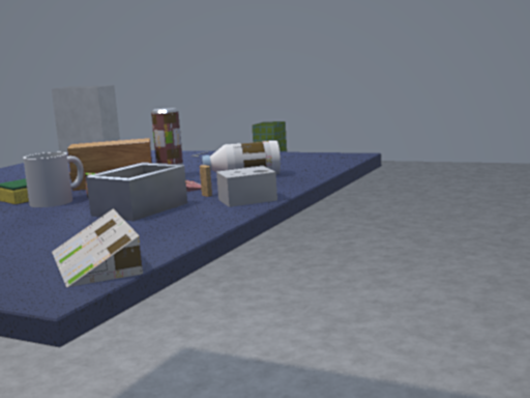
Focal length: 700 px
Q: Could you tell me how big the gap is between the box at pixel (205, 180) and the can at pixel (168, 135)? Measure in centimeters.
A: about 18.7cm
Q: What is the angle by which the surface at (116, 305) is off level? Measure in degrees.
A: about 90°
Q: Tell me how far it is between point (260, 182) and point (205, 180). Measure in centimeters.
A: about 11.7cm
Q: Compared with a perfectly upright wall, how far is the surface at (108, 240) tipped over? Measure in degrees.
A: about 62°
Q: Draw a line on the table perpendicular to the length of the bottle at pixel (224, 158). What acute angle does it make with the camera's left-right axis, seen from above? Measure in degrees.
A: about 83°
